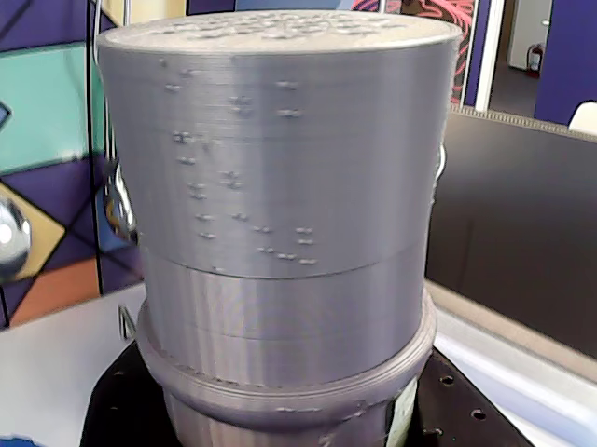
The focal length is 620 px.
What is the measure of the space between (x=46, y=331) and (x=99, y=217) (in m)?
0.06

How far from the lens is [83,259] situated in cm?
29.4

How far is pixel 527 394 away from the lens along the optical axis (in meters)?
0.24

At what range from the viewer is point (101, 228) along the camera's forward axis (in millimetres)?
296

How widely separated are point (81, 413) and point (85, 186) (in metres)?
0.11

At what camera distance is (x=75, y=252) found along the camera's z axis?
28.9 centimetres

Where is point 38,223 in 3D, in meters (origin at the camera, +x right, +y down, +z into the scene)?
(-0.128, 0.001, 0.270)

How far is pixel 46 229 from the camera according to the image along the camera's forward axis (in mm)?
274

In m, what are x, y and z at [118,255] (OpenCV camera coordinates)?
(-0.103, 0.018, 0.308)

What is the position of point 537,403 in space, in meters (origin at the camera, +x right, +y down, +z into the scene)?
(0.089, 0.075, 0.242)

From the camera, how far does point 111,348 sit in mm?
269

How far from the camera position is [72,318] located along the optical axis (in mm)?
288

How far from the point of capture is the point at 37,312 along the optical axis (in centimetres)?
28.5

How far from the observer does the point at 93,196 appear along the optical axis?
28.7 cm

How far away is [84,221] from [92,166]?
27mm
